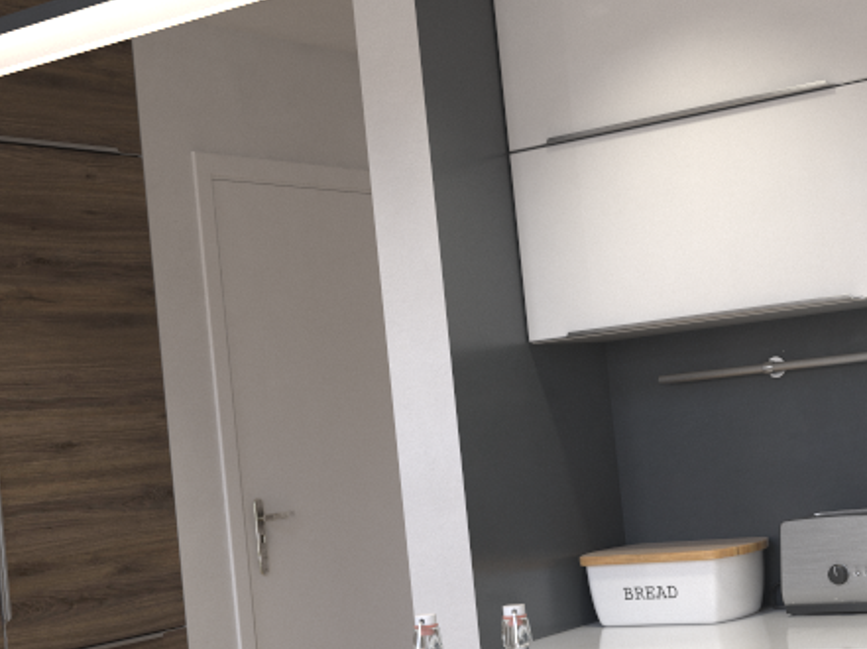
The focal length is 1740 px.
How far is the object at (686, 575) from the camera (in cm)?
363.7
